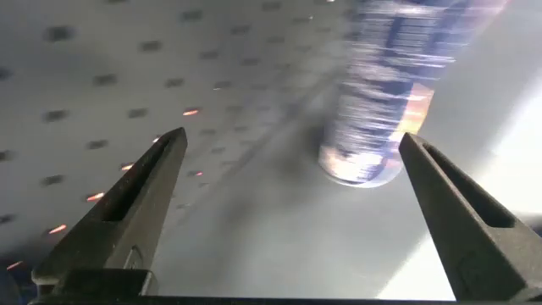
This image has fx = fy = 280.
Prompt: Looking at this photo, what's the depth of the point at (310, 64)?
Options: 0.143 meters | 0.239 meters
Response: 0.239 meters

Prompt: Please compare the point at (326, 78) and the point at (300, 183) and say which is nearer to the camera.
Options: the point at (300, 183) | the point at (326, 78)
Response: the point at (300, 183)

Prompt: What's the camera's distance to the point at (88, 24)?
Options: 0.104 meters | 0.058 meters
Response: 0.104 meters

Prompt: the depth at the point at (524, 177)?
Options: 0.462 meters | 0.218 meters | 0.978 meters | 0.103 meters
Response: 0.218 meters

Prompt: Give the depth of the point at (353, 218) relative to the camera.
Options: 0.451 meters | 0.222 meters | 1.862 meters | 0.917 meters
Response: 0.222 meters

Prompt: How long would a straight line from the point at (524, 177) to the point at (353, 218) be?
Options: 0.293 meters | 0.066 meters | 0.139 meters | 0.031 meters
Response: 0.139 meters

